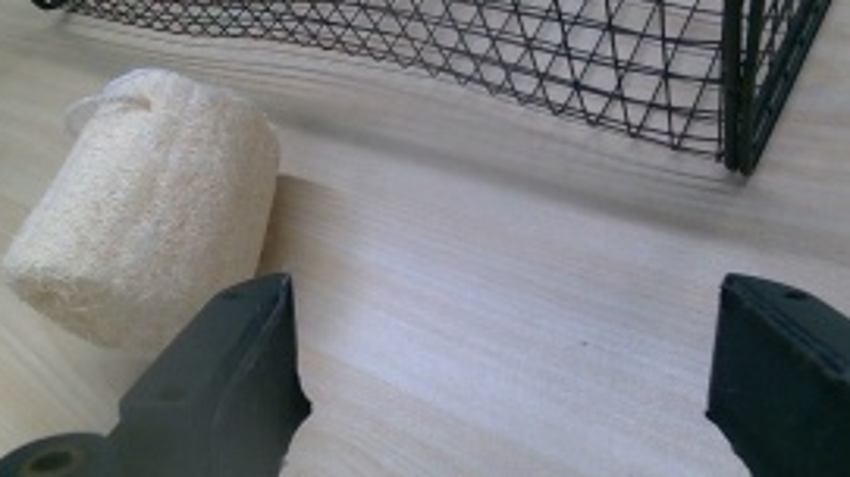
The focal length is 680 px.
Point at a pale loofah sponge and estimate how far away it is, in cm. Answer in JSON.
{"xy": [142, 230], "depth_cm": 18.2}
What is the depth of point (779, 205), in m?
0.181
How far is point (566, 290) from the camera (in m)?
0.191
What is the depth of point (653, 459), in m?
0.163
